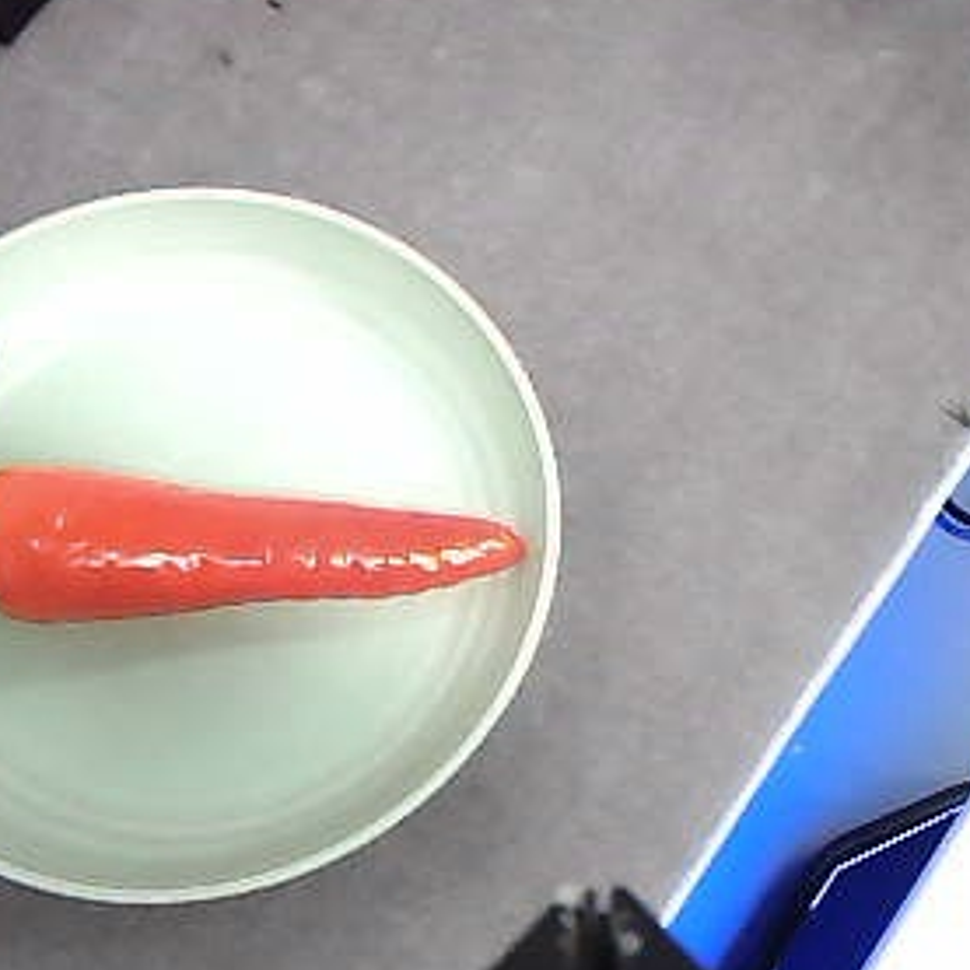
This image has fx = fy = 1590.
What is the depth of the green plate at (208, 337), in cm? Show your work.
Physical size ≈ 19.5 cm
Opposite edges: (173, 190), (173, 898)
Size in pixels = 898 − 190 = 708 px
Depth = focal length × physical size / size in pixels = 1590 × 19.5 / 708 = 43.8 cm
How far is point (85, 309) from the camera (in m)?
0.45
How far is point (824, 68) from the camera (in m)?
0.49
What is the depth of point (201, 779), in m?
0.42
